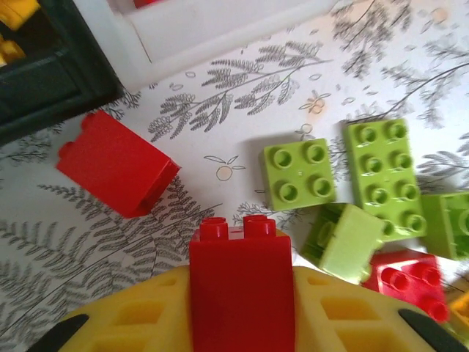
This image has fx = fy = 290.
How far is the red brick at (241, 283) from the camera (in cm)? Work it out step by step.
True size: about 3.1 cm
Edges: (189, 285), (293, 283)
Size in pixels = sqrt((293 - 189)^2 + (285 - 283)^2) = 104 px
Distance from the camera = focal length * true size / size in pixels = 290 * 3.1 / 104 = 8.6 cm
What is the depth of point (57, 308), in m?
0.14
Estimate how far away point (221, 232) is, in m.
0.09
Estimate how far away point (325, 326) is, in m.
0.06
